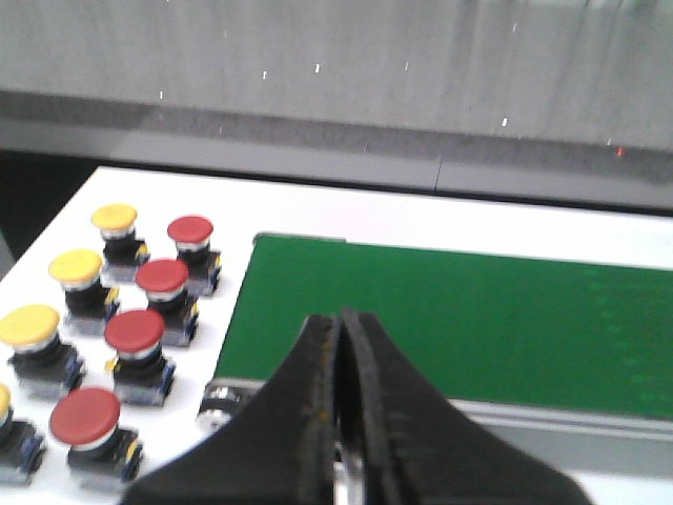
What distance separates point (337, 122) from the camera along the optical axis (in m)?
0.57

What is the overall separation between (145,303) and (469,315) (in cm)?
28.4

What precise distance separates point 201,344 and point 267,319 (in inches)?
3.83

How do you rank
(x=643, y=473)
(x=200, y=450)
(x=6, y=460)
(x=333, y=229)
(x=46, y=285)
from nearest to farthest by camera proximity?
(x=200, y=450) < (x=6, y=460) < (x=643, y=473) < (x=46, y=285) < (x=333, y=229)

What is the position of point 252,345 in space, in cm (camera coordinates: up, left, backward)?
(-8.0, 5.8, -35.3)

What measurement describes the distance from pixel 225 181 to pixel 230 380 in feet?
1.13

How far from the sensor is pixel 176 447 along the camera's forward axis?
0.37m

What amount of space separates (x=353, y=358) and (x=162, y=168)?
0.60 metres

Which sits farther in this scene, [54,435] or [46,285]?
[46,285]

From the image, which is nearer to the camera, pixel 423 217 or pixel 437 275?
pixel 437 275

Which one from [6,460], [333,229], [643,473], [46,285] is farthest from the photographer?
[333,229]

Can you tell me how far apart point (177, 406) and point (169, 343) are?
5.6 cm

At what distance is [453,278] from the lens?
41.5cm

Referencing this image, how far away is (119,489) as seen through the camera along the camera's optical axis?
33.8 centimetres

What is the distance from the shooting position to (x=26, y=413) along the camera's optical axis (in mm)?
382

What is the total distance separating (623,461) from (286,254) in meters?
0.29

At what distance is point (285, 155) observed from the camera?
2.005 feet

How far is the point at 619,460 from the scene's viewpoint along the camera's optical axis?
0.36m

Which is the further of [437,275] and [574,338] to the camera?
[437,275]

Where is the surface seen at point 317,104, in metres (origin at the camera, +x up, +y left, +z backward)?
(0.138, 0.023, -0.573)

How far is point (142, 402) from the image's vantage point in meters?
0.39

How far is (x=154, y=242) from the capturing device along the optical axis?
0.53 m

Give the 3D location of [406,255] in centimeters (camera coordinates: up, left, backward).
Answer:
(-2.2, -5.8, -43.6)
